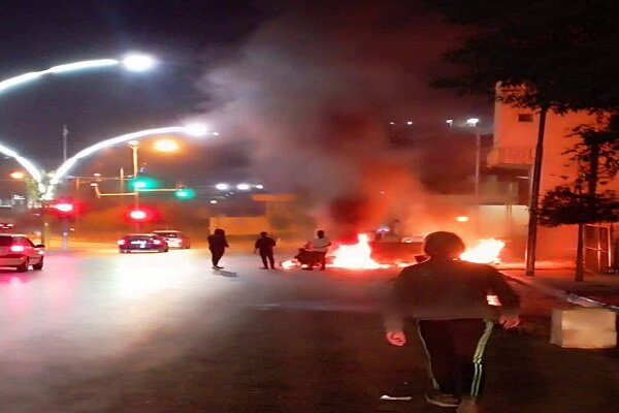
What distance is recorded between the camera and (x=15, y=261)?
28.0 meters

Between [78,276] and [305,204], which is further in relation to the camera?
[305,204]

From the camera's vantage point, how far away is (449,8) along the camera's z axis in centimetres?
1465

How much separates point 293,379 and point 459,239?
3.63 m

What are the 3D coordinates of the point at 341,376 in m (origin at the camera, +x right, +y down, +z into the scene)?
(0.33, 1.72, 9.79)

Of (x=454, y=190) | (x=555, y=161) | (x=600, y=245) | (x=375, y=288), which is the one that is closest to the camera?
(x=375, y=288)

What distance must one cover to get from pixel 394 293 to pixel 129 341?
6.83 m

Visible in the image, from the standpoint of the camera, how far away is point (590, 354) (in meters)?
11.2

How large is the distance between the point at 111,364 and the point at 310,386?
8.34 feet

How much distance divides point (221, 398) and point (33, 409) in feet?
5.29

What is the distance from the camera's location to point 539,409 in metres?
8.09

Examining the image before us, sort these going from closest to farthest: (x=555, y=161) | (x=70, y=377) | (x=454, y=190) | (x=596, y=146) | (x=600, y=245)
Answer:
(x=70, y=377) < (x=596, y=146) < (x=600, y=245) < (x=555, y=161) < (x=454, y=190)

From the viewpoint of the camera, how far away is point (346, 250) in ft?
112

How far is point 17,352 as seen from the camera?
37.2 feet

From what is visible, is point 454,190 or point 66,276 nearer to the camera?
point 66,276

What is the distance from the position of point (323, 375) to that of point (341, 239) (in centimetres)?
2662

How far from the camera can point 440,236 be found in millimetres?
6398

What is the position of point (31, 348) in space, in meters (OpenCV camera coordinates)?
(-3.37, 1.72, 11.70)

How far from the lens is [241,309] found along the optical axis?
56.4 feet

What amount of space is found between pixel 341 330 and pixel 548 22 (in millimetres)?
5095

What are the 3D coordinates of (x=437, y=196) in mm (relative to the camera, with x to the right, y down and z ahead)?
(6536, -499, 49094)

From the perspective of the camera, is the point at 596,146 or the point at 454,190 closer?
the point at 596,146

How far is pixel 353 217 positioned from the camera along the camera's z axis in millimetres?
37812
